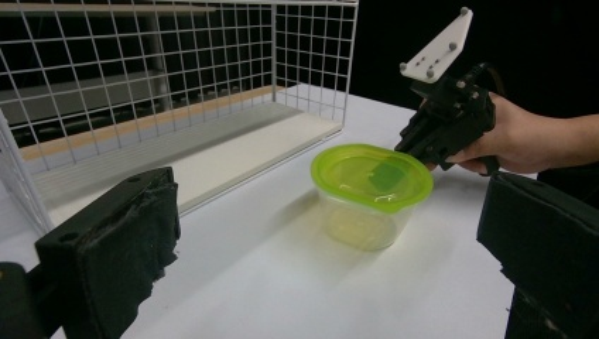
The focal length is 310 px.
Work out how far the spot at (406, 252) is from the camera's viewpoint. 27.3 centimeters.
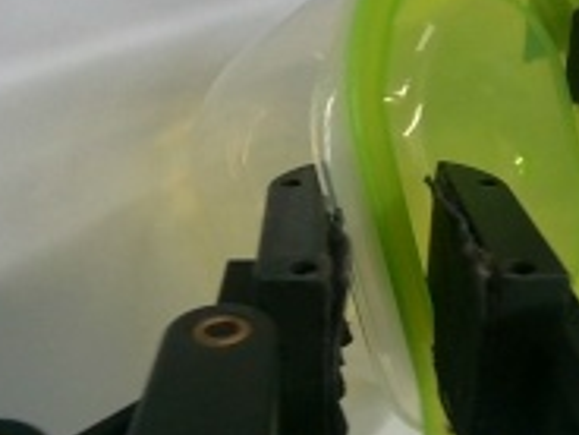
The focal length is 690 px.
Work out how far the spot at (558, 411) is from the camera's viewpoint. 6.9 centimeters.
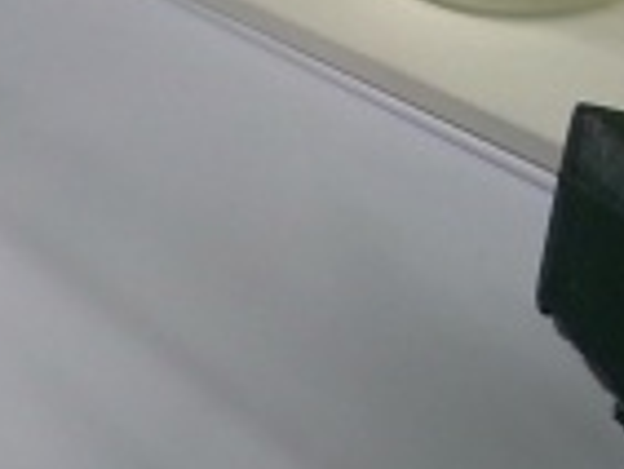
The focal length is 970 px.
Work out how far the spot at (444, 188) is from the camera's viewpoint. 22.4 centimeters.
